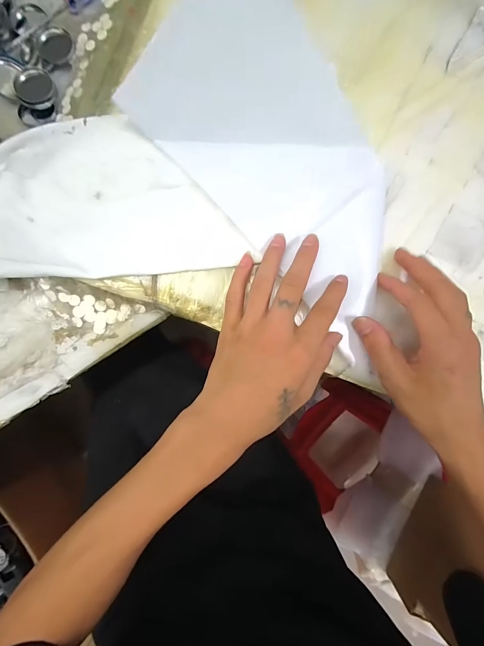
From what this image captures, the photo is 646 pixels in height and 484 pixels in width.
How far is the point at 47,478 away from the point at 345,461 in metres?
0.927

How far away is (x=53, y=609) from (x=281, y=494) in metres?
0.299

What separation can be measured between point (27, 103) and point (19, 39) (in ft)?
0.193

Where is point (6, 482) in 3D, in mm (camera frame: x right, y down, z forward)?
(-481, 324, 598)

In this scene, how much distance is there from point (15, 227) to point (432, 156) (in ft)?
1.229

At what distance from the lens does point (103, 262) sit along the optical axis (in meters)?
0.242

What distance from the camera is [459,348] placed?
22.7 centimetres

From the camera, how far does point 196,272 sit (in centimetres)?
25.3

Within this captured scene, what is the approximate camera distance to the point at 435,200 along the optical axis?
28.7 cm

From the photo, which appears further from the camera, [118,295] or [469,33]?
[469,33]

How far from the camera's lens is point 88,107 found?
0.814 feet

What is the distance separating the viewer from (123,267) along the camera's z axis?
0.245 m

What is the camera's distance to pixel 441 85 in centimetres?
28.5

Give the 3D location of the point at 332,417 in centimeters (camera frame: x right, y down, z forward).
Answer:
(26.2, 27.6, 85.3)

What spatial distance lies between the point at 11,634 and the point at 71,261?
0.279 m

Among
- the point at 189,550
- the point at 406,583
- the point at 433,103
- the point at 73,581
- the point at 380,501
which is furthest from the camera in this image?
the point at 380,501

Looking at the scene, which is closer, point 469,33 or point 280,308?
point 280,308

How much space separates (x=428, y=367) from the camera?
23.3 cm

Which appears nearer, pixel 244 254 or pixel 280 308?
pixel 280 308

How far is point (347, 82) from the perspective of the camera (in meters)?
0.270

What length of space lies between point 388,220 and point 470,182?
0.098 metres

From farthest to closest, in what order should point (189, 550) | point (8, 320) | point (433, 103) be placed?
1. point (189, 550)
2. point (433, 103)
3. point (8, 320)

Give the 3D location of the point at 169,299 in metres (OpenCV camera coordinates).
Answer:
(-0.063, -0.021, 0.255)
